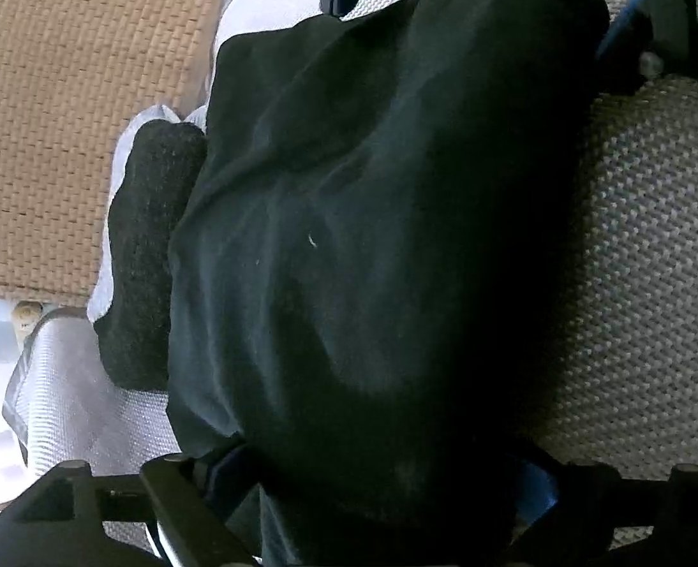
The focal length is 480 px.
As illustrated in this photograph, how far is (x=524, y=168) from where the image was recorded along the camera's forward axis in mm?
97

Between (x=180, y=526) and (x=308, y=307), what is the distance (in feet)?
0.202

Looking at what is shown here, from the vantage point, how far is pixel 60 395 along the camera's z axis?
1.129ft

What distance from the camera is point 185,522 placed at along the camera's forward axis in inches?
2.81

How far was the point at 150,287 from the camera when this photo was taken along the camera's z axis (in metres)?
0.314

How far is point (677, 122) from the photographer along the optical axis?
9.2cm

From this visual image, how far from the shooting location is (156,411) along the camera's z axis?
33.2cm

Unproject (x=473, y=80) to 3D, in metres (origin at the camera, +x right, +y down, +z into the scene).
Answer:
(0.028, -0.047, 0.099)

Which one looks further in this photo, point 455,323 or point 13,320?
point 13,320

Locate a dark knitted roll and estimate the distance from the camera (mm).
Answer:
(149, 253), 310 mm

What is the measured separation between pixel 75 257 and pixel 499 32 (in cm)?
53.6

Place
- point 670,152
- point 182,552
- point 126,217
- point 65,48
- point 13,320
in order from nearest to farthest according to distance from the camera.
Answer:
point 182,552, point 670,152, point 126,217, point 65,48, point 13,320

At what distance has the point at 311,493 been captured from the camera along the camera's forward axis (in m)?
0.107

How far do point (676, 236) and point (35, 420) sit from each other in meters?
0.434

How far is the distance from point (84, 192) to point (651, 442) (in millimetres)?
561

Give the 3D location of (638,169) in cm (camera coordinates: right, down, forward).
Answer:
(7.2, -3.0, 10.1)

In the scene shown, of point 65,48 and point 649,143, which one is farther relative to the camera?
point 65,48

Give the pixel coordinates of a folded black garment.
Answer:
(385, 228)

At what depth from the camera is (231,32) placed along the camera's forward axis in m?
0.407

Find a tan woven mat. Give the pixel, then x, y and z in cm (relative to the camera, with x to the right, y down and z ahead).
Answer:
(53, 87), at (-33.5, -22.7, 42.7)
